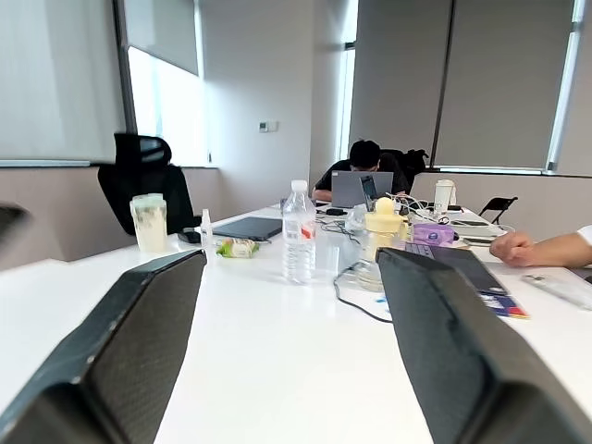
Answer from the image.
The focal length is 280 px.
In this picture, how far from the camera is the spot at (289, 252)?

about 63.6 cm

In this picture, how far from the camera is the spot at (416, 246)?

about 104.1 cm

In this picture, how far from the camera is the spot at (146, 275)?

about 6.8 cm

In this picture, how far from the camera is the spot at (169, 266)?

about 7.5 cm

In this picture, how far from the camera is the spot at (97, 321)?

about 5.9 cm

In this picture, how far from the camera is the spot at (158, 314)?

about 6.9 cm

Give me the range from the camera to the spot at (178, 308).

about 7.9 cm

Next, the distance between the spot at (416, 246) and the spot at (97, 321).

about 109.7 cm

